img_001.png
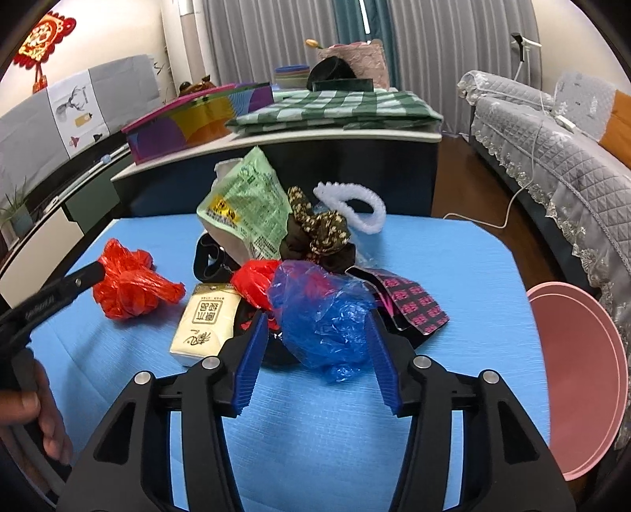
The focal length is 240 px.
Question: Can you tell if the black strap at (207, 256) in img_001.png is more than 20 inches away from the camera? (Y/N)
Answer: N

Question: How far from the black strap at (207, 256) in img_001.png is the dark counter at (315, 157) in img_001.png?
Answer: around 6.1 inches

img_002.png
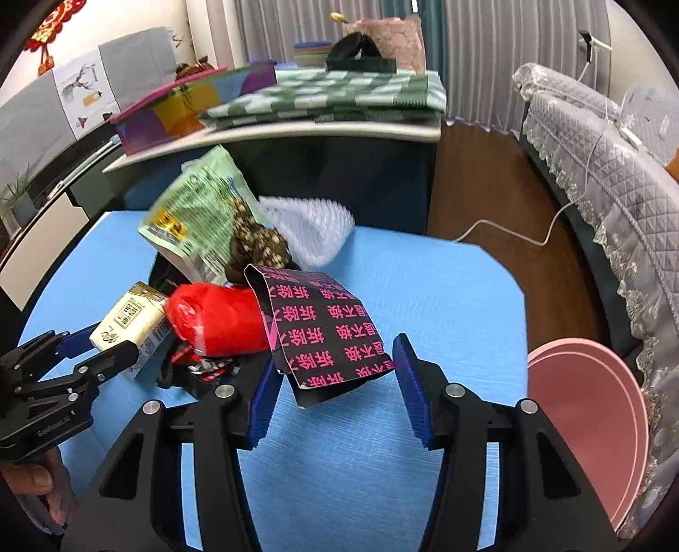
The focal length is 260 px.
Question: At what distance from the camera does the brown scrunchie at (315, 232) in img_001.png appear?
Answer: around 7.7 inches

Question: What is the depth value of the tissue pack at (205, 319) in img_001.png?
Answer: around 6.4 inches

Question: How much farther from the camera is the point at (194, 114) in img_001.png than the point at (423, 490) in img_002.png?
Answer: 6.6 inches

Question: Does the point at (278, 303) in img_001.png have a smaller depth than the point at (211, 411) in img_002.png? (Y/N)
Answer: N

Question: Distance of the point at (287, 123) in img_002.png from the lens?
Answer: around 8.1 inches

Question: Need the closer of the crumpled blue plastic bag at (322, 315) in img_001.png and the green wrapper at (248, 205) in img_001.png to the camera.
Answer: the crumpled blue plastic bag

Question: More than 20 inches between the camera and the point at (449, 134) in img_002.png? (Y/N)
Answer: Y

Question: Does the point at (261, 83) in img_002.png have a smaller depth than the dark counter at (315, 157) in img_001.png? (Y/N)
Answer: N

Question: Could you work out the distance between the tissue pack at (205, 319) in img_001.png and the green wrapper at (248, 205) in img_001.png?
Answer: around 4.3 inches

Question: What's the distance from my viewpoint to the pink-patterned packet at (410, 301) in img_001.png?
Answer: around 6.0 inches

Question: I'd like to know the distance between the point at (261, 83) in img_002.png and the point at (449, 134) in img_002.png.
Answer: around 54.4 inches

